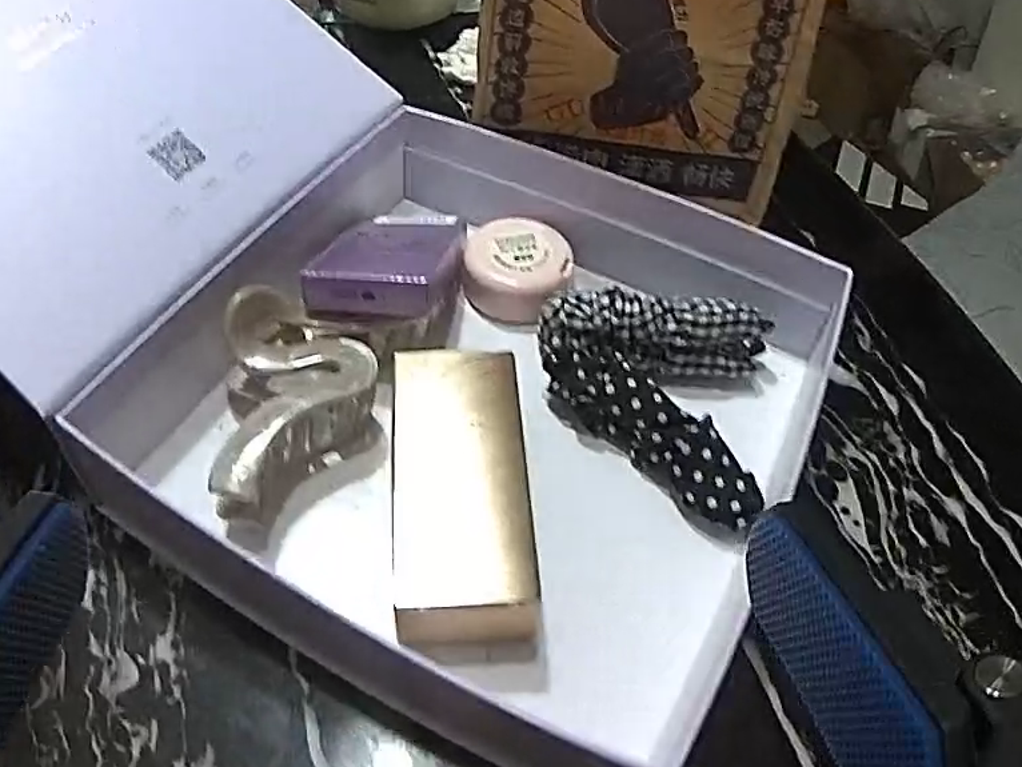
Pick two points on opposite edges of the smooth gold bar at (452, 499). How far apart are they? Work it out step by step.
Physical span ≈ 4.4 cm
Endpoints: (391, 501), (530, 498)
Span in the image = √((530 - 391)² + (501 - 498)²) = 139 px
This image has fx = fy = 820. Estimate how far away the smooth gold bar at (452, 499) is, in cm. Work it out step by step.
Depth = focal length · physical span / span in the image = 820 · 4.4 / 139 = 26.0 cm
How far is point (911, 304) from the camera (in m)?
0.367
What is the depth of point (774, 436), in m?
0.308
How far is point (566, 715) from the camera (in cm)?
23.2
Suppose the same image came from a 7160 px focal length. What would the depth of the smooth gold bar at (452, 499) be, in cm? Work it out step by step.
Depth = focal length · physical span / span in the image = 7160 · 4.4 / 139 = 226.6 cm
